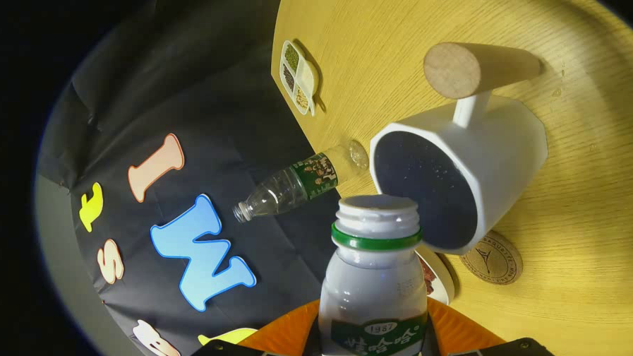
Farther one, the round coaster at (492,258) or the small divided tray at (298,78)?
small divided tray
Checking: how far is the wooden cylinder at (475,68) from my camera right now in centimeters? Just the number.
4.6
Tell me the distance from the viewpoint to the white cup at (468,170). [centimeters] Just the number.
6.5
